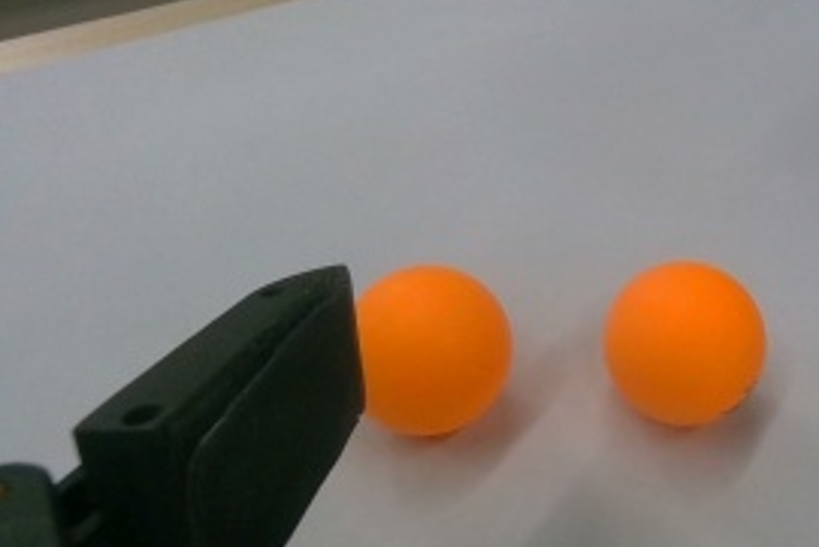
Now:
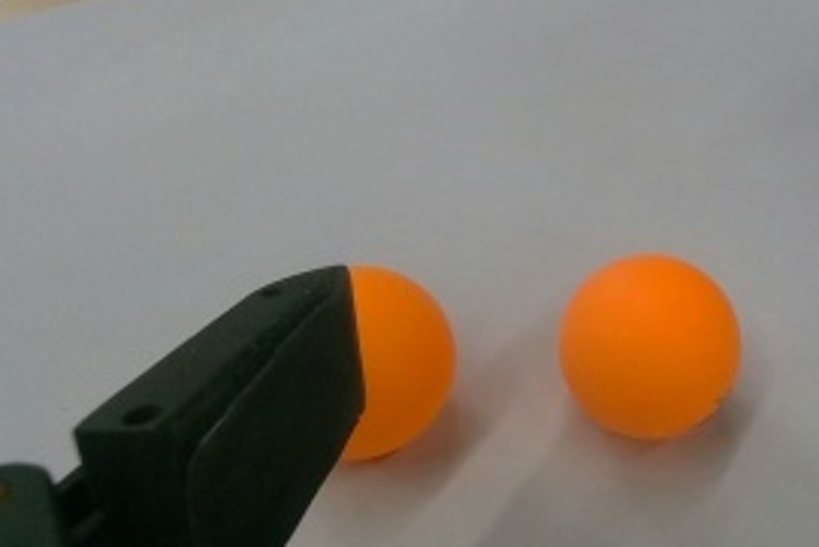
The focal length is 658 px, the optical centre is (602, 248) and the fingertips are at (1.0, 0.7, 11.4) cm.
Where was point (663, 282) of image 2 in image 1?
[696, 286]
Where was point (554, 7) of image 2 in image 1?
[585, 45]
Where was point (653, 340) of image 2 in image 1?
[689, 333]
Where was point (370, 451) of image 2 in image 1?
[431, 430]
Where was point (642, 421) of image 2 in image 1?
[676, 409]
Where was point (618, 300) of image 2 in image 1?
[658, 298]
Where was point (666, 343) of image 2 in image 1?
[701, 335]
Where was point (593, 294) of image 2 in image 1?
[634, 296]
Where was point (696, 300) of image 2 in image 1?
[726, 302]
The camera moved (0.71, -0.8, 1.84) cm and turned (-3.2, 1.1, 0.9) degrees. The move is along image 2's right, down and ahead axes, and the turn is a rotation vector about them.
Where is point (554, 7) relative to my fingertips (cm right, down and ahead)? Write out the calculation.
Match in image 1: (585, 45)
Lens distortion: small, but the shift is too small to rely on once the turn is undone
Depth: about 32.4 cm
Right of the camera = (x - centre x) * depth / focal length = (554 - 602) * 32.4 / 658 = -2.4 cm
Down from the camera = (y - centre y) * depth / focal length = (7 - 248) * 32.4 / 658 = -11.9 cm
Offset = (right, down, depth) - fingertips = (-2.4, -11.9, 32.4) - (1.0, 0.7, 11.4) = (-3.4, -12.6, 21.0) cm
Between the fingers? no
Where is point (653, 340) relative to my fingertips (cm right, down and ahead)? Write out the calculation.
Match in image 1: (689, 333)
Lens distortion: small
Without the rotation = (689, 333) rotated by (3.2, -1.1, -0.9) degrees = (677, 294)
Parallax in y = 294 - 340 = -46 px
Pixels from centre = 294 - 248 = 46 px
Depth = (focal length * move down - pixels from centre * move ahead) / parallax = (658 * (-0.8) - 46 * 1.84) / (-46) = (-526.4 - 84.64) / (-46) = -611.04 / (-46) = 13.3 cm
Right of the camera = (x - centre x) * depth / focal length = (653 - 602) * 13.3 / 658 = 1.0 cm
Down from the camera = (y - centre y) * depth / focal length = (340 - 248) * 13.3 / 658 = 1.9 cm
Offset = (right, down, depth) - fingertips = (1.0, 1.9, 13.3) - (1.0, 0.7, 11.4) = (0.0, 1.2, 1.9) cm
Between the fingers? no
